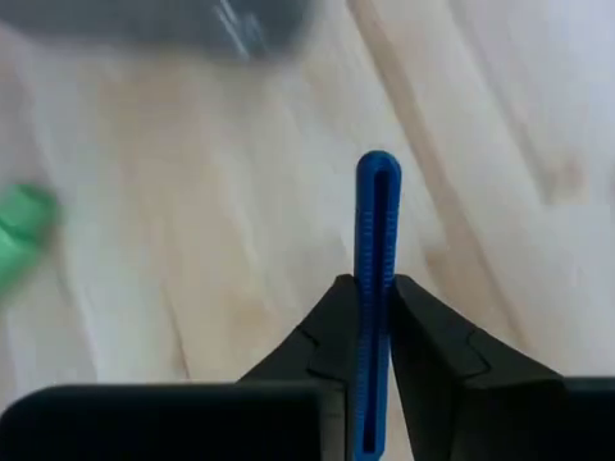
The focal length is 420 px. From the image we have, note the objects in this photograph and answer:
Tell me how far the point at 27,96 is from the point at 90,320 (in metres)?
0.129

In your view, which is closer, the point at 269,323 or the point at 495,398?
the point at 495,398

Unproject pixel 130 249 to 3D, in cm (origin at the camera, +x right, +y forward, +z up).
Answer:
(-8.6, 21.1, -0.9)

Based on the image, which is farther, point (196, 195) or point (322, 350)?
point (196, 195)

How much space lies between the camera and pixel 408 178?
0.595 ft

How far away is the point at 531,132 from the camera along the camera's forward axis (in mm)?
170

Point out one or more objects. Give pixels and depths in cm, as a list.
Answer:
- slim blue stick (377,219): 9.4 cm

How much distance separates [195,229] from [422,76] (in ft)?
0.419

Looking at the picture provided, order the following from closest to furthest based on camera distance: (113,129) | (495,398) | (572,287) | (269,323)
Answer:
(495,398), (572,287), (269,323), (113,129)

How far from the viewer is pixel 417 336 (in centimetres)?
8.0

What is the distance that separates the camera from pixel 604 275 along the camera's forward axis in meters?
0.157

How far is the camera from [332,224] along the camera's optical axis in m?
0.187

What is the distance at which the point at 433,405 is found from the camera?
75 millimetres

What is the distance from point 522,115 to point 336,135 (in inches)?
3.22

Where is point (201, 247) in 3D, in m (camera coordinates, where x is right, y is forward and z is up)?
(-0.049, 0.202, -0.008)

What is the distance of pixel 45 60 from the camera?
0.239 m

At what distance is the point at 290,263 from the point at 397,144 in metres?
0.072

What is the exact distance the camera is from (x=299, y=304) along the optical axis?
187 millimetres
